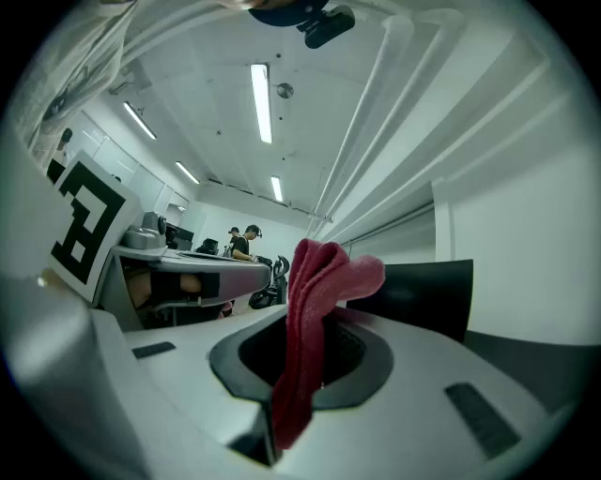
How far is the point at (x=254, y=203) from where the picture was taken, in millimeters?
Looks like 4713 mm.

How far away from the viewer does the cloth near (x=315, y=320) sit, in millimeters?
The camera is 80 mm from the cloth near (x=315, y=320).

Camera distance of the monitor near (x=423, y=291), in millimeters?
It's roughly 321 mm from the lens.

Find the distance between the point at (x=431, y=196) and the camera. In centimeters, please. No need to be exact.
The depth is 75 cm.

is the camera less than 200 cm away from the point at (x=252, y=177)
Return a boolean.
false

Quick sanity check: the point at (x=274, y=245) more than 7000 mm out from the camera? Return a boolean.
false

